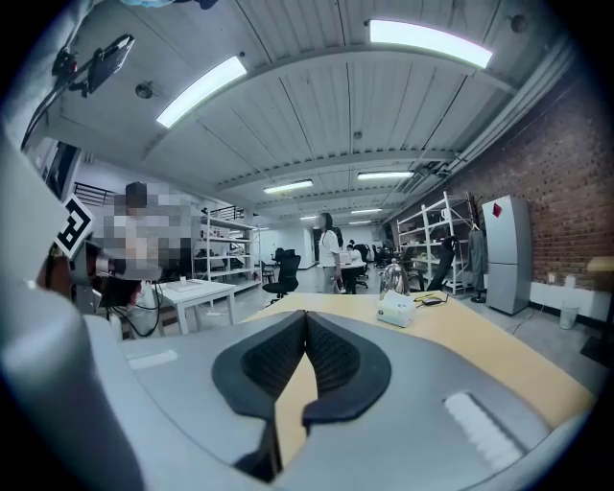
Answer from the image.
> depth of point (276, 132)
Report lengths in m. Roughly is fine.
1.9 meters
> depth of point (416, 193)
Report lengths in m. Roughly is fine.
3.8 meters
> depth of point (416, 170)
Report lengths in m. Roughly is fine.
2.8 meters
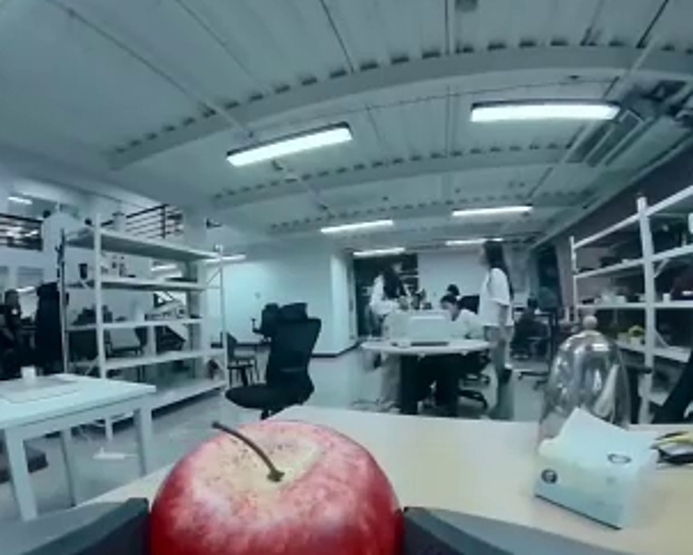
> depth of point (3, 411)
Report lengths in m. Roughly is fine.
0.7 meters
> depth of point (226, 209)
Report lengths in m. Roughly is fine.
5.0 meters
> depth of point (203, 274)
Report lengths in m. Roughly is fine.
4.4 meters
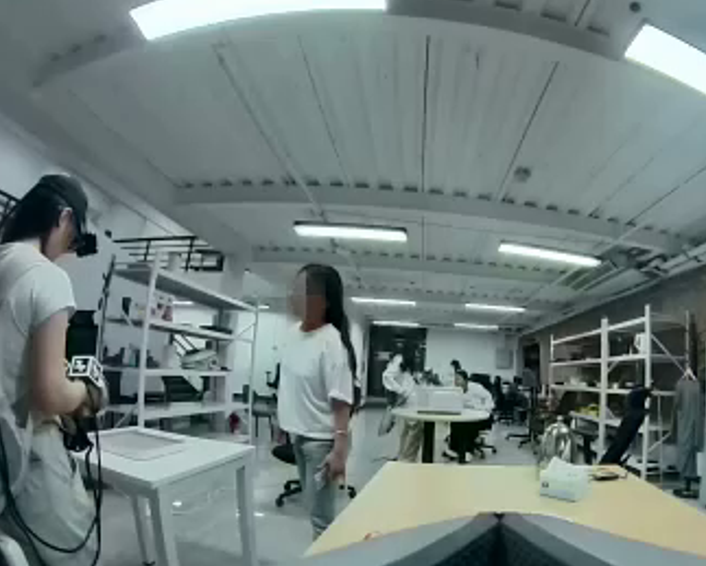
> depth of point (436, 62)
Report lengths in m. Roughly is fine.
1.8 meters
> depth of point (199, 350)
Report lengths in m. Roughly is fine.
4.0 meters
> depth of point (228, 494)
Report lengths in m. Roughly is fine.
2.6 meters
